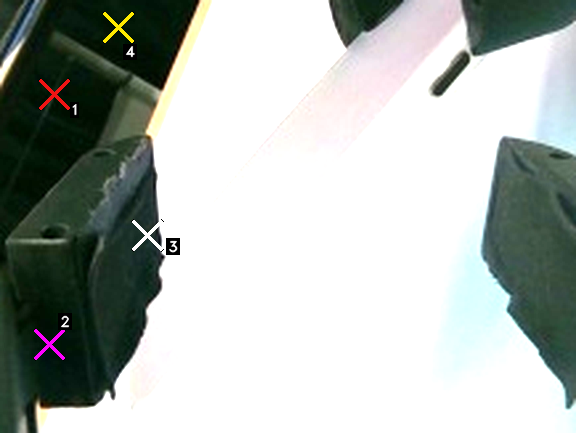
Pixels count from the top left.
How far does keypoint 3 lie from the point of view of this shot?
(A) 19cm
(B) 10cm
B
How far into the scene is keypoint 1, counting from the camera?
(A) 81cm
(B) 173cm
B
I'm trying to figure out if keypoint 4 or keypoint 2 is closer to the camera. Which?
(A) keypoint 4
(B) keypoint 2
B
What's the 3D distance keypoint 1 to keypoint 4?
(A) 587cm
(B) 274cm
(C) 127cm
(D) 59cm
D
